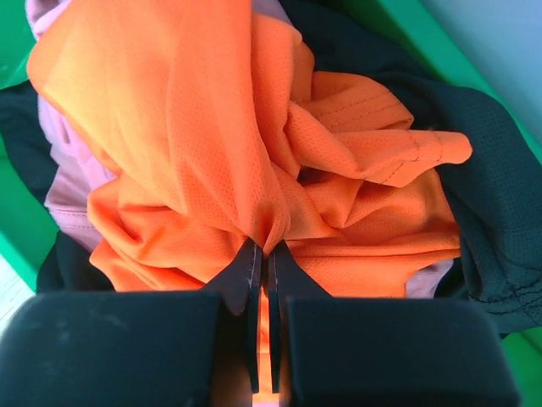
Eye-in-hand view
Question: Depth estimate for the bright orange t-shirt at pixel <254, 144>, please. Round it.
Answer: 0.11 m.

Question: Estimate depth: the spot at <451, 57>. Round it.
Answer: 0.13 m.

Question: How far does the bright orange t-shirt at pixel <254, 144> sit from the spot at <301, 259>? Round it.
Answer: 0.06 m.

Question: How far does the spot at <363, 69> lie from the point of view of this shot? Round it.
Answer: 0.14 m.

